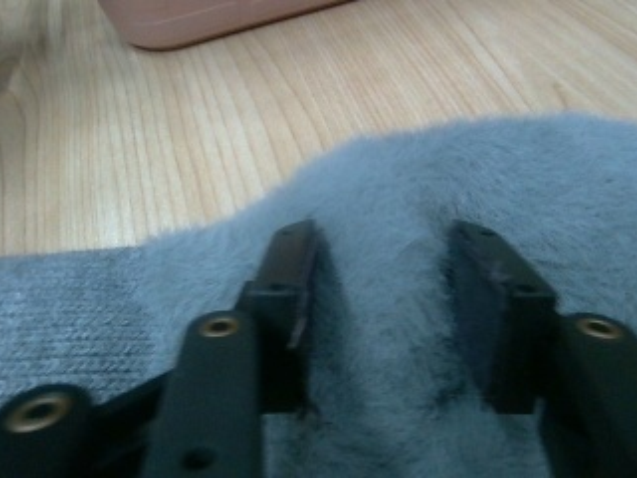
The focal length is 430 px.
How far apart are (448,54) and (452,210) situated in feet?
0.415

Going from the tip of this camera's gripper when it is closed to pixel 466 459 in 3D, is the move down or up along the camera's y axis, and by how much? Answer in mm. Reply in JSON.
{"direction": "down", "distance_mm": 34}

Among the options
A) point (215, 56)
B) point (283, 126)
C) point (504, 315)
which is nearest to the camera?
point (504, 315)

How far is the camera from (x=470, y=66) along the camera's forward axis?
0.183m

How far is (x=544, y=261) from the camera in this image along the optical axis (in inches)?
3.39

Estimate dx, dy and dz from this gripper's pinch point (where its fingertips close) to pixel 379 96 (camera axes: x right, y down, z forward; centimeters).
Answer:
(1.1, -6.6, 6.7)

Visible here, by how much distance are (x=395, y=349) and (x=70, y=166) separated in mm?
155

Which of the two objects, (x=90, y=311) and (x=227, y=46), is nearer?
(x=90, y=311)

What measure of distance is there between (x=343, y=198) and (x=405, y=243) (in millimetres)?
18

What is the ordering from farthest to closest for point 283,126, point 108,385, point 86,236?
point 283,126
point 86,236
point 108,385

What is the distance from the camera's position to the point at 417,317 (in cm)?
8.2

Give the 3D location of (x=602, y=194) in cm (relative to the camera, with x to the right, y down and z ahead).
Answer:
(6.2, -1.0, 9.1)

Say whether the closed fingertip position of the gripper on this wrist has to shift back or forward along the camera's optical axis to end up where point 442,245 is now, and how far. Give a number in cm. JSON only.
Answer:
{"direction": "back", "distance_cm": 2.3}

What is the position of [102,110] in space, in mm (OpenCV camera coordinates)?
(-94, -56, 194)

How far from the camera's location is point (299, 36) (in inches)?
8.23

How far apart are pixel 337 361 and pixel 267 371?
0.73 inches

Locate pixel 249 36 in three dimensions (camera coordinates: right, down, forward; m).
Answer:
(-0.033, -0.099, 0.213)

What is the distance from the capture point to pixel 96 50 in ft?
0.721

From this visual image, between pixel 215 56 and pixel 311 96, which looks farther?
pixel 215 56

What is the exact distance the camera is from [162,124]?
0.603ft

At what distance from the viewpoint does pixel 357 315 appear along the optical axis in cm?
8.5

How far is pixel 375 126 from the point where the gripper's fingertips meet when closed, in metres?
0.077

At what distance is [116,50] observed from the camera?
0.716ft

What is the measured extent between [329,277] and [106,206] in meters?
0.110

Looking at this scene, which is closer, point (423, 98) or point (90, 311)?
point (90, 311)

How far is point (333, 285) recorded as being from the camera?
3.46 inches

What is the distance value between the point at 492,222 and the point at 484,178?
0.036 ft
